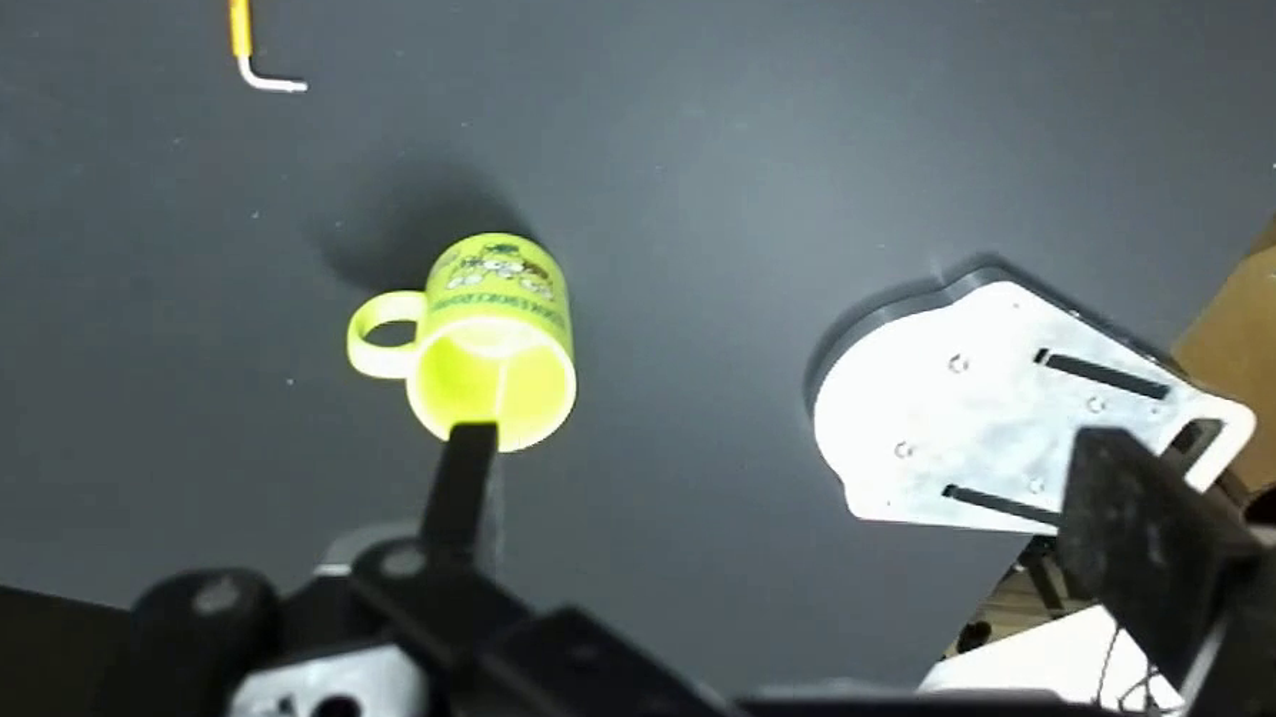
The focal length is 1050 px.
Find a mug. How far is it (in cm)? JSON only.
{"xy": [482, 367], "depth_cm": 57.4}
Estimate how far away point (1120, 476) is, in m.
0.14
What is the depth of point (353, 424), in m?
0.67
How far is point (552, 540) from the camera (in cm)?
73.6
